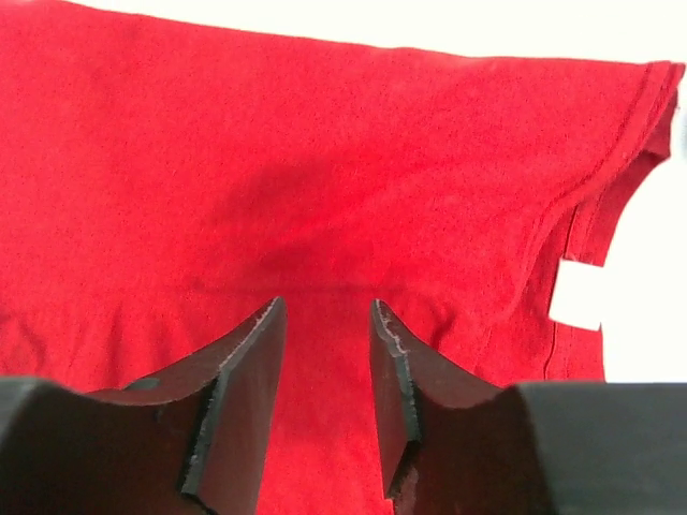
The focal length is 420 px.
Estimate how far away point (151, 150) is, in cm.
16.6
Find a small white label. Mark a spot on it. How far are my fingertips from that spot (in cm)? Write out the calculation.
Where the fingertips would meet: pixel (325, 310), depth ~ 14.9 cm
Small white label: pixel (578, 297), depth ~ 19.1 cm
Forward = object depth - fingertip depth = 19.1 - 14.9 = 4.2 cm
Right of the fingertips ~ 11.3 cm
Down from the fingertips ~ -0.1 cm
Total distance = sqrt(forward**2 + right**2 + down**2) = sqrt(4.2**2 + 11.3**2 + (-0.1)**2) = 12.1 cm
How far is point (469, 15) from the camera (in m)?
0.171
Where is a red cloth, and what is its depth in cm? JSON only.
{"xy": [196, 172], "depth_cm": 16.8}
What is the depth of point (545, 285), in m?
0.190
